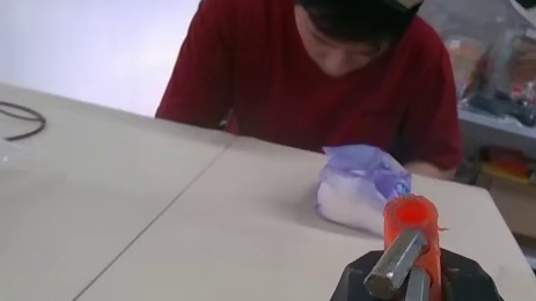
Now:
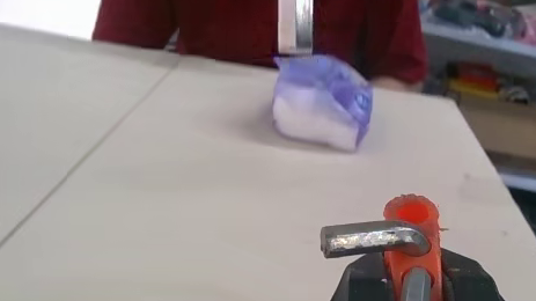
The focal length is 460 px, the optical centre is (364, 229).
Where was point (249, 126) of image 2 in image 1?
[294, 209]
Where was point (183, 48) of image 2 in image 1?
[237, 129]
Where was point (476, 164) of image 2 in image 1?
[508, 257]
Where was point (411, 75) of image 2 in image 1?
[446, 161]
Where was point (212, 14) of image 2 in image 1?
[265, 98]
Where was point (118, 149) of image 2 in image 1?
[175, 224]
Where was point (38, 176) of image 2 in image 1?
[103, 247]
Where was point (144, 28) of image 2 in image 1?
[203, 107]
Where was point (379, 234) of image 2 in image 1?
moved
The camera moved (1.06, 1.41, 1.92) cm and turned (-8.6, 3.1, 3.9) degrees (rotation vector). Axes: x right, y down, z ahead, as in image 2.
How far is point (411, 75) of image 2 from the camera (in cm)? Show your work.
In image 1: (446, 161)
Lens distortion: small
With the camera's turn undone = (446, 161) rotated by (8.6, -3.1, -3.9) degrees = (416, 84)
Disparity in y = 84 − 75 = 9 px, too small to triangulate
Estimated depth ≈ 85.9 cm
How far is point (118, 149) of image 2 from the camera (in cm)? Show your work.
In image 1: (175, 224)
Lens distortion: small
With the camera's turn undone = (175, 224) rotated by (8.6, -3.1, -3.9) degrees = (141, 168)
Disparity in x = 141 − 118 = 23 px
Pixels from centre = 141 − 364 = -223 px
Depth = (focal length × move right − pixels from centre × move ahead) / disparity = (460 × 1.06 − (-223) × 1.92) / 23 = (487.6 − (-428.16)) / 23 = 915.76 / 23 = 39.8 cm
